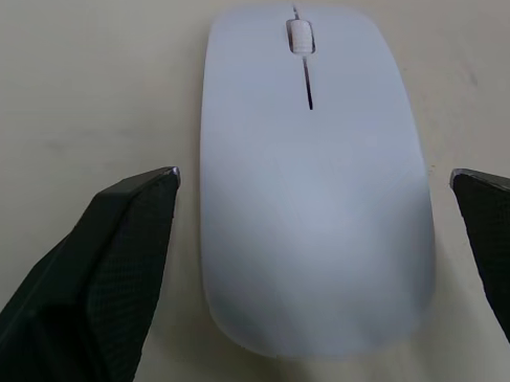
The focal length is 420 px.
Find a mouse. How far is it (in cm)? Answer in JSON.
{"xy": [316, 234], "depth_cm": 9.0}
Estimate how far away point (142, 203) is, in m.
0.076
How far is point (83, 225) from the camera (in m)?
0.067
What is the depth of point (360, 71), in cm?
11.9
